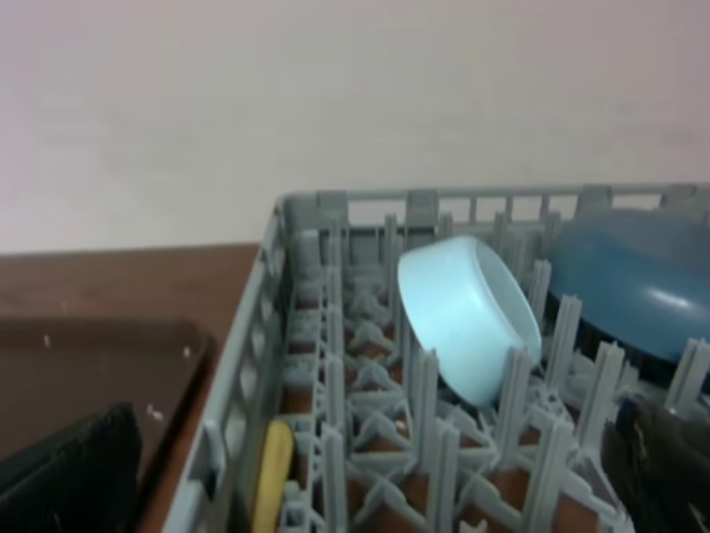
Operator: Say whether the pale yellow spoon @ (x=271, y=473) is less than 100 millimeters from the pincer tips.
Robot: no
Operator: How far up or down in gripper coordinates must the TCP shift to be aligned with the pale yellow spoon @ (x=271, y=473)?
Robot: 150 millimeters down
